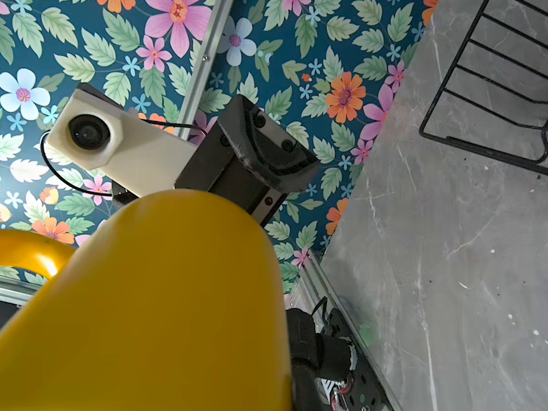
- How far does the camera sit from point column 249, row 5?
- Approx. 655mm
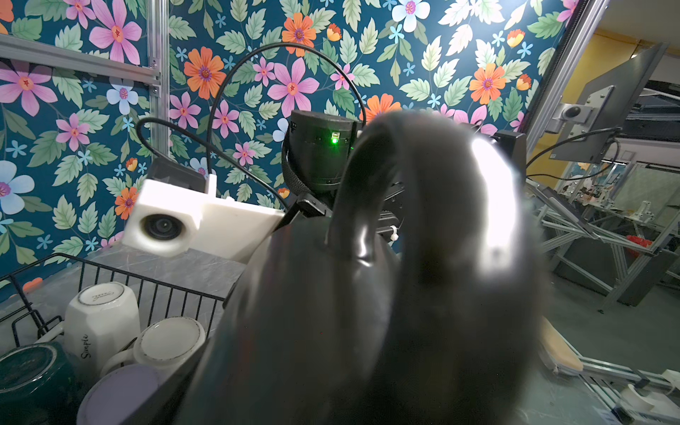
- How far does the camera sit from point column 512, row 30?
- Approx. 578mm
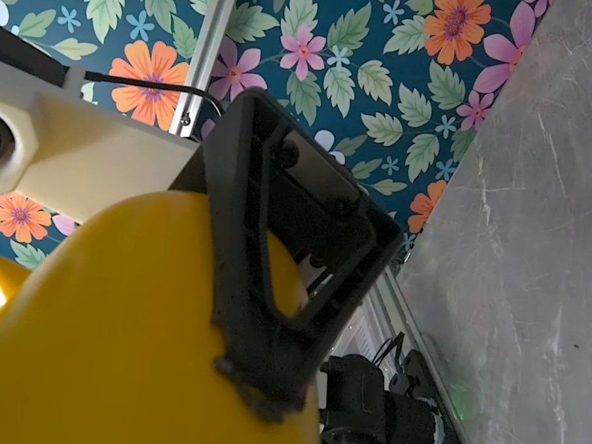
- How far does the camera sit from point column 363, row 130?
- Approx. 692mm
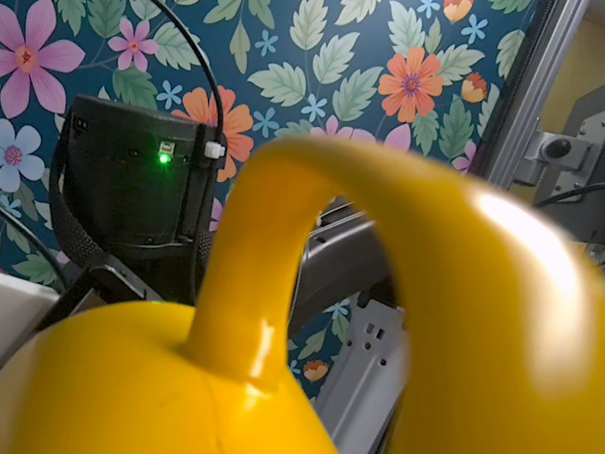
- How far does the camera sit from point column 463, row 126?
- Approx. 827mm
